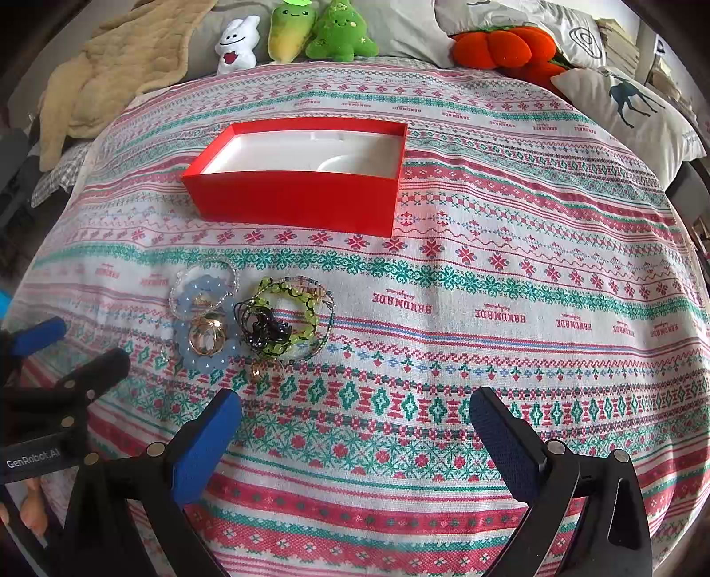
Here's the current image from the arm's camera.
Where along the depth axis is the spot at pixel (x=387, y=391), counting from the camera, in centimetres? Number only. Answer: 15.1
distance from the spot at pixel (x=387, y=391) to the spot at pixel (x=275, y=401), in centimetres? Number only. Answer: 6.4
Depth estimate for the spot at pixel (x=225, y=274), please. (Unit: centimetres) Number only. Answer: 19.3
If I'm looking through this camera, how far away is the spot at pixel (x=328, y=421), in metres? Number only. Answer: 0.136
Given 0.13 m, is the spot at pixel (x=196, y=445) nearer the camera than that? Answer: yes
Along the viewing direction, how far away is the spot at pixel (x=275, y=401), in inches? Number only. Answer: 5.7
